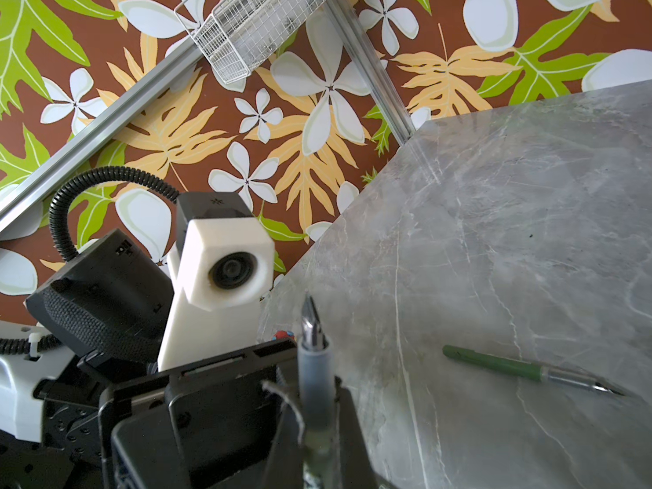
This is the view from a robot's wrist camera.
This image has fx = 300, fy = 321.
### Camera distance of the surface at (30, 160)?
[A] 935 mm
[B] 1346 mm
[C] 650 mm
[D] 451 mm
[D] 451 mm

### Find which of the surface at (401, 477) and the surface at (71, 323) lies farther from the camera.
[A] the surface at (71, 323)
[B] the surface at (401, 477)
[B] the surface at (401, 477)

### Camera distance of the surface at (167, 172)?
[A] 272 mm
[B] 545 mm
[B] 545 mm

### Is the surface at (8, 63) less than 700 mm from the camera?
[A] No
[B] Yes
[B] Yes

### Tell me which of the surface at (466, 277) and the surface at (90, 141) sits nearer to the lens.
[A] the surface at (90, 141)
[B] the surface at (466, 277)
[B] the surface at (466, 277)

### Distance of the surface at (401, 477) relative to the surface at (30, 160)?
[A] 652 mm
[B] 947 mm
[A] 652 mm

